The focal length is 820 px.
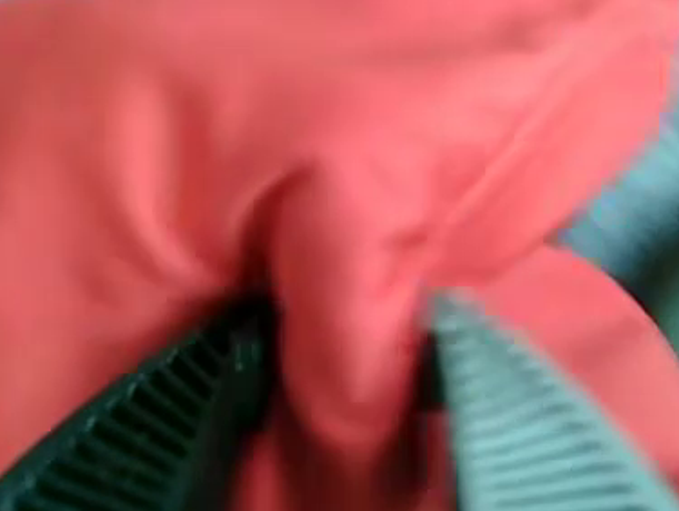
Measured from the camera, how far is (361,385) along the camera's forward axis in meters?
0.120

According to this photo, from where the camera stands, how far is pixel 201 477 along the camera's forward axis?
10.2 cm

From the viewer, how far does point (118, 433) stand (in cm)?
9.8

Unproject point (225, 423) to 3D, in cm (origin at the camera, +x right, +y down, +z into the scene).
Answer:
(-1.6, 2.3, 11.3)

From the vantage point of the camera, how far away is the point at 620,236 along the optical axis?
0.219m

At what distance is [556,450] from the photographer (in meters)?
0.096

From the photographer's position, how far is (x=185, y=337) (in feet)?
0.390

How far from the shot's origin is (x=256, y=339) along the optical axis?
4.92 inches

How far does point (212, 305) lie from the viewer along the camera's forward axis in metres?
0.139

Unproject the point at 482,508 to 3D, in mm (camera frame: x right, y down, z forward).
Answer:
(14, 25, 87)

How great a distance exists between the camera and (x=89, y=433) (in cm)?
9.6
